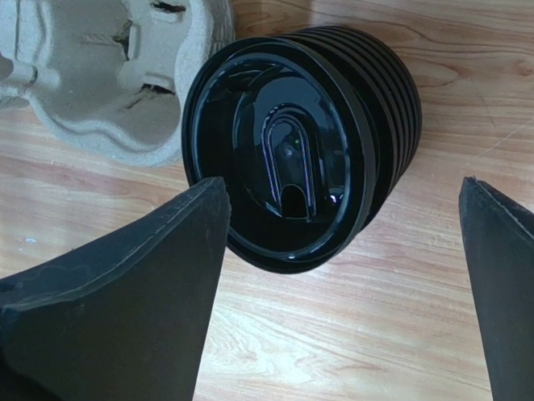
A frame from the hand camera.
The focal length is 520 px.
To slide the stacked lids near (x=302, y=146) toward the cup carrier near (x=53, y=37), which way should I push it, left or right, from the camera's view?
left
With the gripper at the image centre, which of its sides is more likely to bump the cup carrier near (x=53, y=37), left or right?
left
